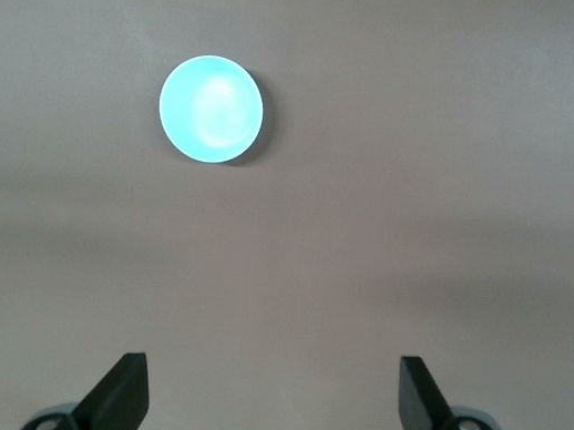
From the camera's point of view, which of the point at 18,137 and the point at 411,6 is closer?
the point at 411,6

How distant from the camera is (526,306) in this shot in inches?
21.60

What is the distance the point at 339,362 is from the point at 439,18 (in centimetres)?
46.0

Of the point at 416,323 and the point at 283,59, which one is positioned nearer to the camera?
the point at 283,59

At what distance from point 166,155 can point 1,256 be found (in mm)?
283

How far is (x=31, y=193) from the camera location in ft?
1.918

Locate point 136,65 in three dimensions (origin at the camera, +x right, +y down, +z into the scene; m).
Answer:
(-0.185, -0.184, 0.532)

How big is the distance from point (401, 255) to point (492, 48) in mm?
272

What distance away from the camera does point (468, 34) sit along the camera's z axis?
19.02 inches

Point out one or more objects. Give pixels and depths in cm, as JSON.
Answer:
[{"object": "blue bowl", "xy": [212, 111], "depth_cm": 53.1}]

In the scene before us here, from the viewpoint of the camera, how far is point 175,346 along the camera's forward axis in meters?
0.617

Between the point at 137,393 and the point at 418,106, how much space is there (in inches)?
18.05

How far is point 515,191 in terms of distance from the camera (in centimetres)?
51.7

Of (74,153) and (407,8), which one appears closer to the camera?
(407,8)

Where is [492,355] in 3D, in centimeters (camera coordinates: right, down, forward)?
(27.9, 19.0, 56.9)

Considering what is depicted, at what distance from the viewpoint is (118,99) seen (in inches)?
21.42

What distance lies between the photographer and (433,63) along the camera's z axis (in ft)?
1.622

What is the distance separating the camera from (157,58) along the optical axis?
0.527m
